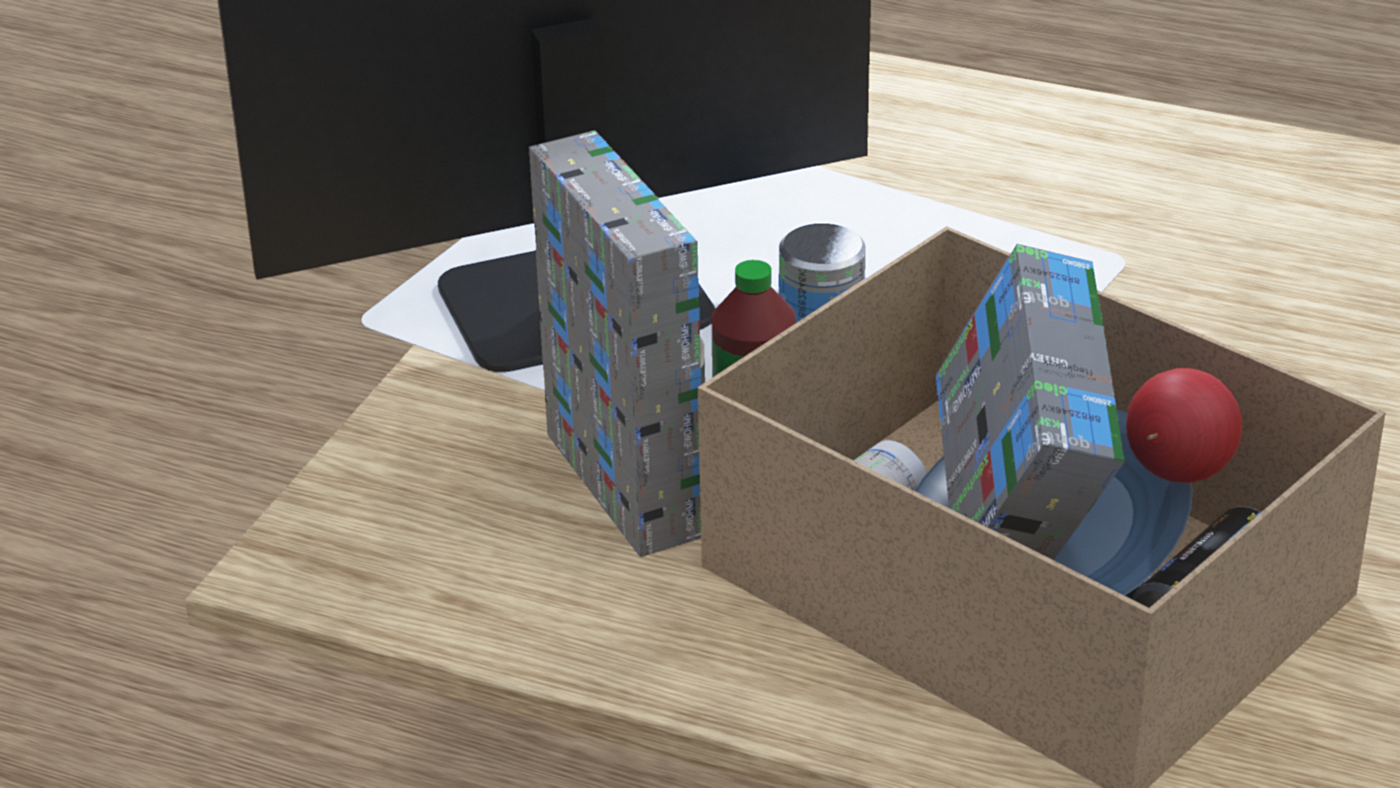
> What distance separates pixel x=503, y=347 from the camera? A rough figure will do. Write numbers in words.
two hundred thirty centimetres
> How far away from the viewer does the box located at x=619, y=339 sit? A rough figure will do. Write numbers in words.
one hundred ninety-eight centimetres
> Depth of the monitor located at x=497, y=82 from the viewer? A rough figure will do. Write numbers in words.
two hundred twenty-two centimetres
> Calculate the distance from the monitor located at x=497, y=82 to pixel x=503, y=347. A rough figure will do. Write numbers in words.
twenty-three centimetres
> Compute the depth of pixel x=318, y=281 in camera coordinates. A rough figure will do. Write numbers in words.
four hundred eight centimetres
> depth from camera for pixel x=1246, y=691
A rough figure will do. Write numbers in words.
one hundred ninety-two centimetres
